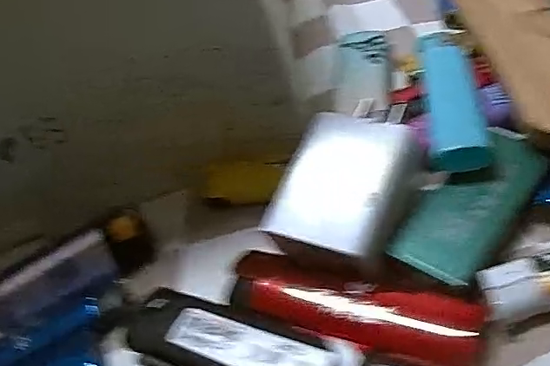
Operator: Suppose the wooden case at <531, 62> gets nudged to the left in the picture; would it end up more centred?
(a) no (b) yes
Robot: (b)
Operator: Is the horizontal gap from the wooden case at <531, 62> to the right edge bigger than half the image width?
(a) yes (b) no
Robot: (b)
